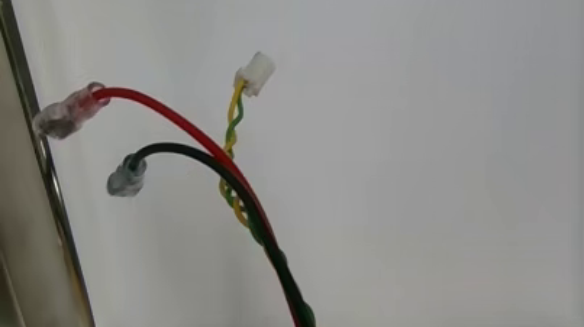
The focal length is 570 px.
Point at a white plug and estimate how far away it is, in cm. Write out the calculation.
Position in the image: (260, 70)
Endpoints: (245, 85), (268, 58)
Apparent span = √((268 - 245)² + (85 - 58)²) = 35 px
True span ≈ 1.2 cm
Depth = focal length × true span / apparent span = 570 × 1.2 / 35 = 19.5 cm
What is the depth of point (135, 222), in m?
0.212
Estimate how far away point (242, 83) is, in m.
0.194
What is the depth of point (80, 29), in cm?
19.0
